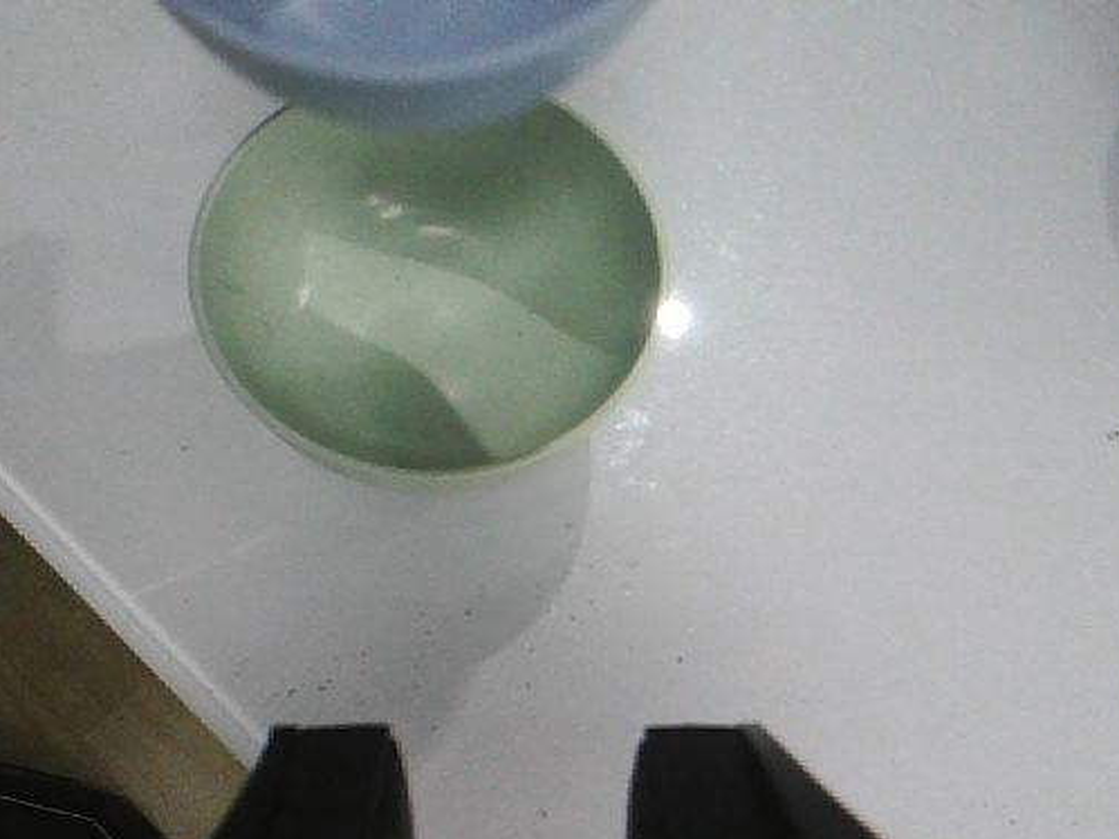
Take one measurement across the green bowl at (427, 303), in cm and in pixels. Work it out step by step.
True size ≈ 12.6 cm
Edge pixels: (194, 299), (658, 287)
Size in the image = √((658 − 194)² + (299 − 287)²) = 464 px
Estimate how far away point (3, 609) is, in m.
1.088
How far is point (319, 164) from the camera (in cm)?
32.5
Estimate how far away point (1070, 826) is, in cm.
32.3
